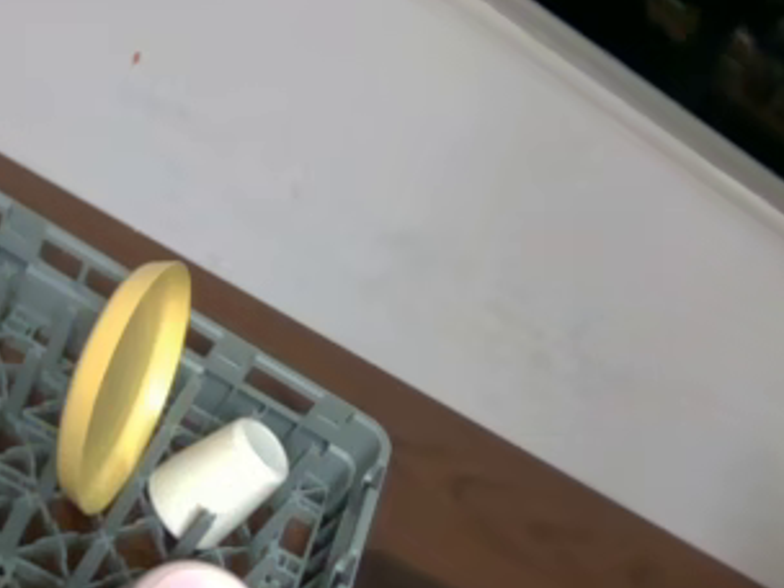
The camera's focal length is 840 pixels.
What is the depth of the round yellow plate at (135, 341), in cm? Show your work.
Actual size ≈ 16.7 cm
Edges: (74, 500), (170, 260)
Size in pixels = √((170 - 74)² + (500 - 260)²) = 258 px
Distance = focal length · actual size / size in pixels = 840 · 16.7 / 258 = 54.4 cm
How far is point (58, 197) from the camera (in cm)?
82.2
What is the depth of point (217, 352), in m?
0.688
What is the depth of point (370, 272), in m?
0.833
